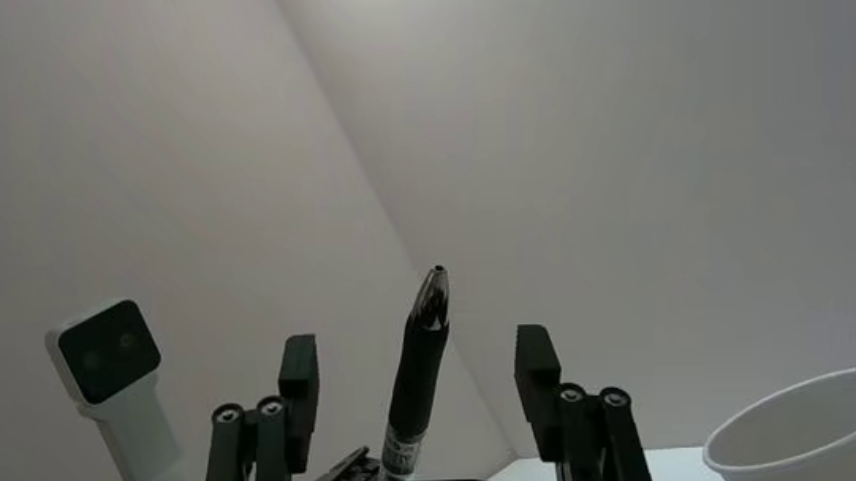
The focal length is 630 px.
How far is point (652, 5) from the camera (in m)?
0.49
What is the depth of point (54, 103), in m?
0.70
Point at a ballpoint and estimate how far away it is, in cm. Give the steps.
Location: (415, 397)
Opposite edges: (397, 371), (438, 379)
Span in pixels = sqrt((438 - 397)**2 + (379 - 371)**2) = 42 px
Real span ~ 1.1 cm
Distance = focal length * real span / span in pixels = 630 * 1.1 / 42 = 16.5 cm
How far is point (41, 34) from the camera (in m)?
0.71
